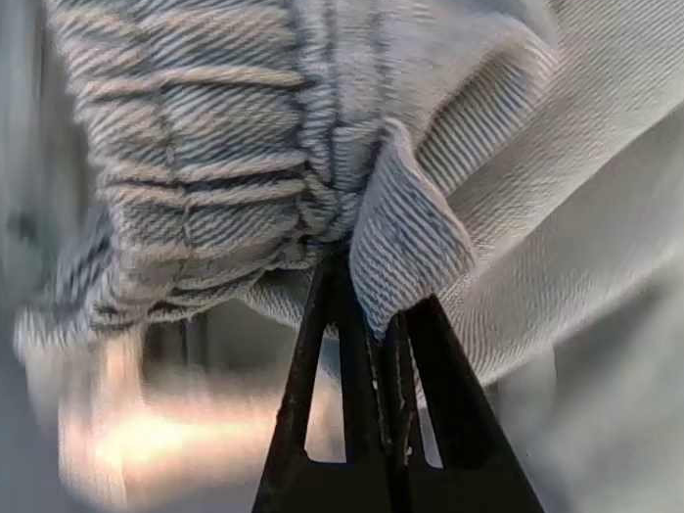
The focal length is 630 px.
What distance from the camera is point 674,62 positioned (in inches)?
6.62

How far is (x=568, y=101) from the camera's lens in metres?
0.16

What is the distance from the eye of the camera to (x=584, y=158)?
0.16 meters

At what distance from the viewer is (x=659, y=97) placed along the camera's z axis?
0.17m

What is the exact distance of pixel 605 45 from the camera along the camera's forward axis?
0.17m

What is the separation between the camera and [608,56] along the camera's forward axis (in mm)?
166
